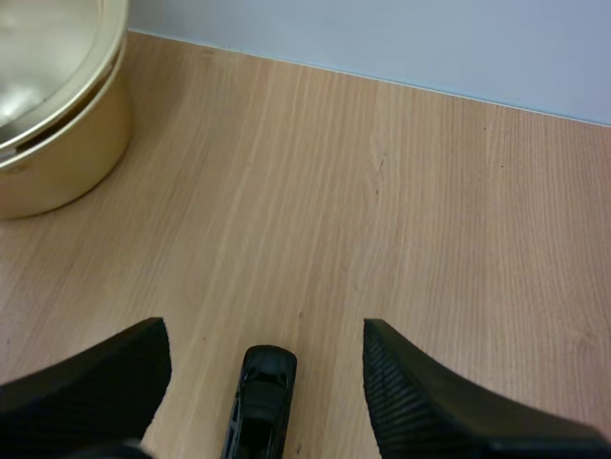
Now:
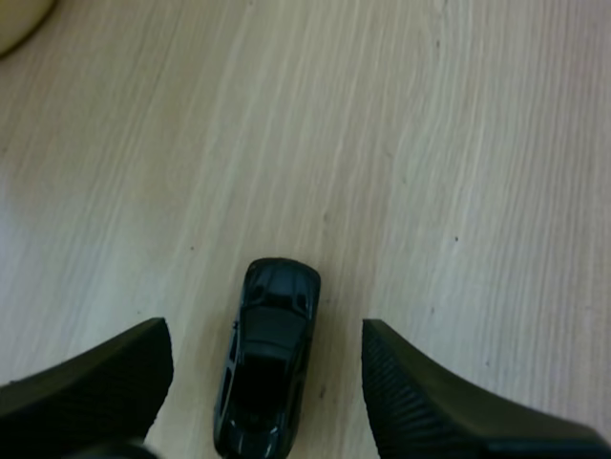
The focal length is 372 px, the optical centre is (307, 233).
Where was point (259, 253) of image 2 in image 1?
[253, 342]
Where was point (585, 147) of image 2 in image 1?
[480, 262]
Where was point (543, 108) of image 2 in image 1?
[450, 235]
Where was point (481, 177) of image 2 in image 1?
[409, 284]
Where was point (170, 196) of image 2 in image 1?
[189, 300]
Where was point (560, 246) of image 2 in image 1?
[467, 333]
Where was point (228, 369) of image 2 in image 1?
[231, 428]
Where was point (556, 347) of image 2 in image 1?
hidden
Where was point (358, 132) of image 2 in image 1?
[323, 253]
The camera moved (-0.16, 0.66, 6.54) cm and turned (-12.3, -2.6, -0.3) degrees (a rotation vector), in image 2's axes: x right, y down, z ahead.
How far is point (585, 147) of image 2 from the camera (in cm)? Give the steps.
In image 1: (480, 262)
Lens distortion: small
With the camera's turn undone = (480, 262) rotated by (12.3, 2.6, 0.3) degrees = (502, 182)
Shift in x = 502 − 585 = -83 px
Pixels from centre = 502 − 307 = 195 px
Depth = (focal length × move right − pixels from centre × move ahead) ÷ shift = (372 × (-0.16) − 195 × 6.54) ÷ (-83) = (-59.52 − 1275.3) ÷ (-83) = -1334.82 ÷ (-83) = 16.1 cm
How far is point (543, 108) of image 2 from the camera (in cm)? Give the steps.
In image 1: (450, 235)
Lens distortion: small
With the camera's turn undone = (450, 235) rotated by (12.3, 2.6, 0.3) degrees = (473, 154)
Shift in x = 473 − 543 = -70 px
Pixels from centre = 473 − 307 = 166 px
Depth = (focal length × move right − pixels from centre × move ahead) ÷ shift = (372 × (-0.16) − 166 × 6.54) ÷ (-70) = (-59.52 − 1085.64) ÷ (-70) = -1145.16 ÷ (-70) = 16.4 cm
